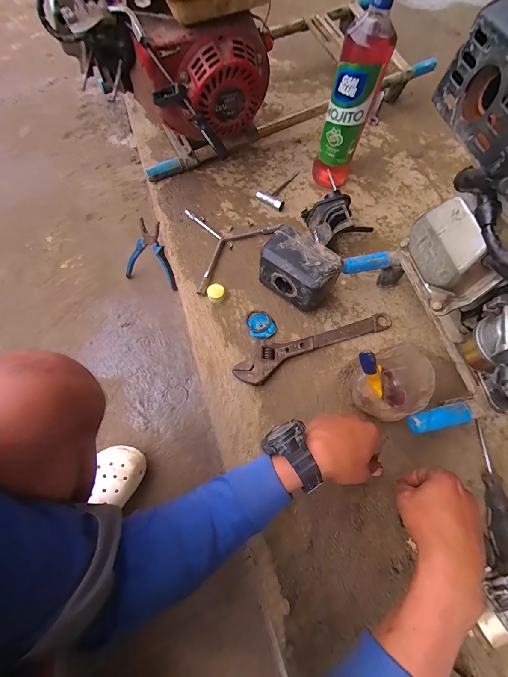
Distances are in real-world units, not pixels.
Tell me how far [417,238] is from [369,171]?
1.731 ft

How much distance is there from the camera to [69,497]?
29.6 cm

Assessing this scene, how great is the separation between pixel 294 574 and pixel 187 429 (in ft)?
1.202

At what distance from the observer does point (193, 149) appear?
0.632 meters

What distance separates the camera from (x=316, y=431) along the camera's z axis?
32.8 centimetres

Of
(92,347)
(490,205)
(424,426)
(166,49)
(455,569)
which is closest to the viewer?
(490,205)

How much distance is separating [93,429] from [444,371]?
53.8 cm

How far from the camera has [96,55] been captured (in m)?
0.478

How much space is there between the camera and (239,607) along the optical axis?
54.9cm

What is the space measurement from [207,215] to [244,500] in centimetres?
53.3

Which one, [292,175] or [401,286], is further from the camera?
[292,175]

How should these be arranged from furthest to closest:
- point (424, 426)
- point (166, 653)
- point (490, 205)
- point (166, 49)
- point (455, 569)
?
1. point (166, 653)
2. point (166, 49)
3. point (424, 426)
4. point (455, 569)
5. point (490, 205)

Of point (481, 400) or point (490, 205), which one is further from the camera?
point (481, 400)

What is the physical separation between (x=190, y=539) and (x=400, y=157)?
2.970ft

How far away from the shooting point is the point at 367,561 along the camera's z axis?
1.281 ft

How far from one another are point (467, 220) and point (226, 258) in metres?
0.411

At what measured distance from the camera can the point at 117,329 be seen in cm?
74.4

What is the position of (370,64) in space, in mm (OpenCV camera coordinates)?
(187, -442, 469)

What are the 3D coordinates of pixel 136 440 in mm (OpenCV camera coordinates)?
(-263, 227, 649)

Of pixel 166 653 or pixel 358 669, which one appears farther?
pixel 166 653

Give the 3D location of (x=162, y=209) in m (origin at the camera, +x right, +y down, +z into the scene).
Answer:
(-0.194, -0.273, 0.615)

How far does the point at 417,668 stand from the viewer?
223 millimetres

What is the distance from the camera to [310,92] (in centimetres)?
86.5
